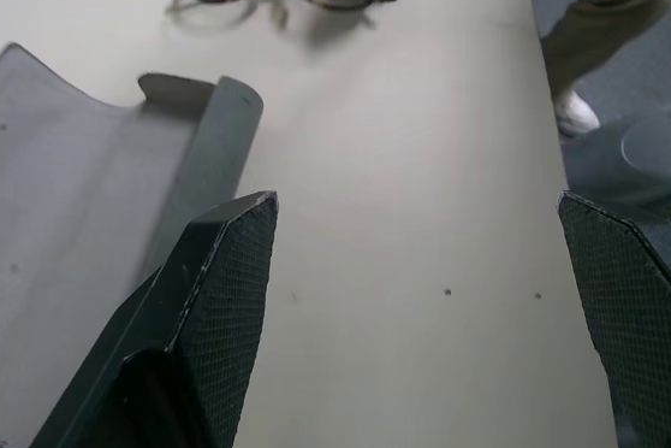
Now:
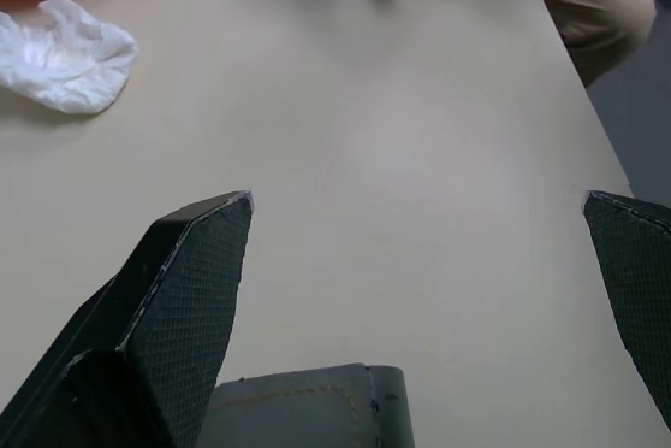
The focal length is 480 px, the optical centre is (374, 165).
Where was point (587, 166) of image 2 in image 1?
[502, 10]
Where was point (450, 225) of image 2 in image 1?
[383, 31]
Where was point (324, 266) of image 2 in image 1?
[287, 42]
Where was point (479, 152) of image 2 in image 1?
out of view
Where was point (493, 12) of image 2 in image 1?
out of view
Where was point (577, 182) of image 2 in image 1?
[490, 18]
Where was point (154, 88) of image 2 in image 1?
out of view
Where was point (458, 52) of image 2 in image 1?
out of view
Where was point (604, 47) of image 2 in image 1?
[635, 7]
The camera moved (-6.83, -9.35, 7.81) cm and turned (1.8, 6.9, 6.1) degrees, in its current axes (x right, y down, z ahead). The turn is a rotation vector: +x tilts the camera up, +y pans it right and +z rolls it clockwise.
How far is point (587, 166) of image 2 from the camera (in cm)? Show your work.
In image 1: (502, 10)
Lens distortion: small
Corrected for the turn = (502, 10) rotated by (-1.8, -6.9, -6.1) degrees = (425, 20)
Shift in x = 425 − 587 = -162 px
Pixels from centre = 425 − 374 = 51 px
Depth = (focal length × move right − pixels from centre × move ahead) ÷ shift = (480 × (-6.83) − 51 × 7.81) ÷ (-162) = (-3278.4 − 398.31) ÷ (-162) = -3676.71 ÷ (-162) = 22.7 cm
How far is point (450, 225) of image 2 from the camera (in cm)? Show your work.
In image 1: (383, 31)
Lens distortion: small
Corrected for the turn = (383, 31) rotated by (-1.8, -6.9, -6.1) degrees = (312, 49)
Shift in y = 49 − 225 = -176 px
Pixels from centre = 49 − 165 = -116 px
Depth = (focal length × move down − pixels from centre × move ahead) ÷ shift = (480 × (-9.35) − (-116) × 7.81) ÷ (-176) = (-4488 − (-905.96)) ÷ (-176) = -3582.04 ÷ (-176) = 20.4 cm
